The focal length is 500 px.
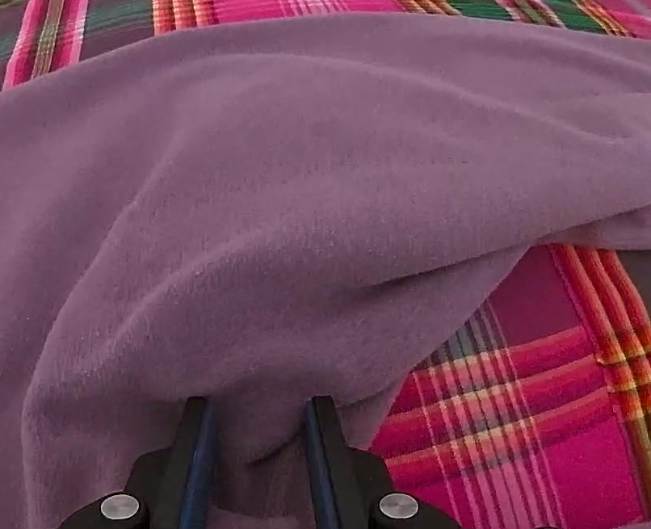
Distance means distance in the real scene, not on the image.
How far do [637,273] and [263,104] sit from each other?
0.489 ft

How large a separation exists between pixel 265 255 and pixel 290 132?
5.2 cm

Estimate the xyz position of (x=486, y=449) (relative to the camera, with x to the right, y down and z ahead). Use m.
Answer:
(0.046, 0.050, 0.126)

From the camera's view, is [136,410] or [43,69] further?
[43,69]

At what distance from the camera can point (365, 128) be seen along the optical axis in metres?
0.158

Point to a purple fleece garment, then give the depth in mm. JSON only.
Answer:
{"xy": [123, 228], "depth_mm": 130}

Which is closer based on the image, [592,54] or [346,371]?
[346,371]

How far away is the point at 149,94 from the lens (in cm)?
17.2

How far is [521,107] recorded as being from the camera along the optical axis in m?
0.192

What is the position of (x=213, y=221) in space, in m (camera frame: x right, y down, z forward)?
(-0.030, -0.012, 0.133)

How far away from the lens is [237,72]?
0.576ft

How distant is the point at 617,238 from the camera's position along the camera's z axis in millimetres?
167

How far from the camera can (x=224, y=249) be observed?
12.2 cm

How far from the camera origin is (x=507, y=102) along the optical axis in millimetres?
194

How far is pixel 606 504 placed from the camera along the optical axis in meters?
0.120

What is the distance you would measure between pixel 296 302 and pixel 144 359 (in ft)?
0.129

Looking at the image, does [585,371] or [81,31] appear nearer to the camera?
[585,371]

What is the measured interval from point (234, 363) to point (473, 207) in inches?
3.20
